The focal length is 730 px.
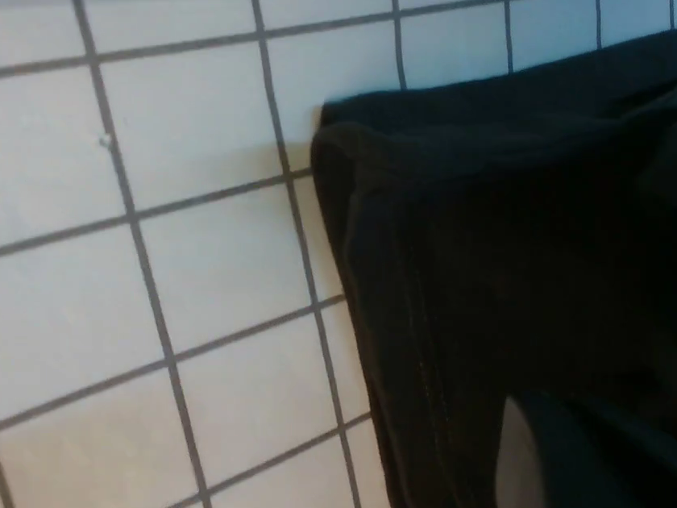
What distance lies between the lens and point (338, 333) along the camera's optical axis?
21.6cm

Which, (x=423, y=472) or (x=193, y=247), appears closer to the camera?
(x=193, y=247)

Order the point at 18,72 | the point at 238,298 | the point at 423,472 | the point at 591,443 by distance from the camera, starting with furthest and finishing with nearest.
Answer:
the point at 423,472 → the point at 238,298 → the point at 18,72 → the point at 591,443

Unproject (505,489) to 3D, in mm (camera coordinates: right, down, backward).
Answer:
(26, 37, -115)

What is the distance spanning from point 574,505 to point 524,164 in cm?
17.6

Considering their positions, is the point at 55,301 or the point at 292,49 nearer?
the point at 55,301

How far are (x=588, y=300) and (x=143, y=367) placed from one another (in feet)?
0.527

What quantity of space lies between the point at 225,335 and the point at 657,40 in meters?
0.210

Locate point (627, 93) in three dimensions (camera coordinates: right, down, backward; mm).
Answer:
(108, -60, -283)

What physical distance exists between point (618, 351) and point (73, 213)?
195mm

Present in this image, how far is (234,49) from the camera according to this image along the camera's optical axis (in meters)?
0.192

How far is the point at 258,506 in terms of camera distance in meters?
0.203

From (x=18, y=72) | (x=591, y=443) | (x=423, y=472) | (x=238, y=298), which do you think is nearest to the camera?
(x=591, y=443)

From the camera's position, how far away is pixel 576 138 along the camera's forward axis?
0.833ft

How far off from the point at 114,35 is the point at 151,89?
0.015m

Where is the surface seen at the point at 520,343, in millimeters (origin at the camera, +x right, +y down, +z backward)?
(63, 31, -258)

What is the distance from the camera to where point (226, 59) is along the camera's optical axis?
0.625ft

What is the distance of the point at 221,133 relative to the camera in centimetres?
19.1

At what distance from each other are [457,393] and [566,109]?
0.354 feet

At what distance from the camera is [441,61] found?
23.3cm

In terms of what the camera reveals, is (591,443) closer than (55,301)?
Yes

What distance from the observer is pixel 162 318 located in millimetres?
184

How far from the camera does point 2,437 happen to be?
0.163 metres
